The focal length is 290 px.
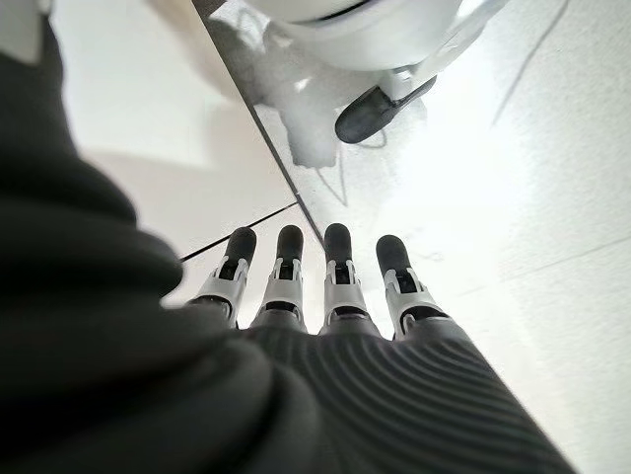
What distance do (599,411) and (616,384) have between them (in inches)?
2.48

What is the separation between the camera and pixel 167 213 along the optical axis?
255 millimetres

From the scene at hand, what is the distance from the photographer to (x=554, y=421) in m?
0.552

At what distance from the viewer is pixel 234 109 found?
1.548 feet

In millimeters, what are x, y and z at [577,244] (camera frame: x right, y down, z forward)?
(472, 10, 473)

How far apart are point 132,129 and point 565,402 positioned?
0.821 m

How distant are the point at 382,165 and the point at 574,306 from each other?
41.0 cm

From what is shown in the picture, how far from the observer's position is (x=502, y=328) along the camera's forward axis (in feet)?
1.785

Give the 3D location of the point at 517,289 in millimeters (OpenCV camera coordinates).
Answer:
(406, 91, 520)

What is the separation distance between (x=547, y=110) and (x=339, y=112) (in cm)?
32.7

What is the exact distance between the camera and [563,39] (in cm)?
41.6

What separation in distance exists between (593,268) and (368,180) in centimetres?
39.6

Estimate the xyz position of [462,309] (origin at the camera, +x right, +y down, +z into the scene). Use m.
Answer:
(0.332, 0.136, 0.560)

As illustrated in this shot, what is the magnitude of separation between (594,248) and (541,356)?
21.4 centimetres

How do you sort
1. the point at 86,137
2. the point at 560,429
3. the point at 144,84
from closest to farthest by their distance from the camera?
the point at 86,137, the point at 144,84, the point at 560,429

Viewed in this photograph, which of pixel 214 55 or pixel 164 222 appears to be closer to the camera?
pixel 164 222

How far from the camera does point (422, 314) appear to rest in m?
0.085

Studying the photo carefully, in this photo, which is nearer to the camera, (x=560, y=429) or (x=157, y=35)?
(x=157, y=35)

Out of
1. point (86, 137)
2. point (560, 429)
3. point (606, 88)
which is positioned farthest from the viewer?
point (560, 429)

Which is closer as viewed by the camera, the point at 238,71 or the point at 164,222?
the point at 164,222

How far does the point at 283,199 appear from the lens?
0.489 m

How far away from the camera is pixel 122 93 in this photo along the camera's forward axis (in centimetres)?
27.1

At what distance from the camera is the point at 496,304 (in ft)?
1.764
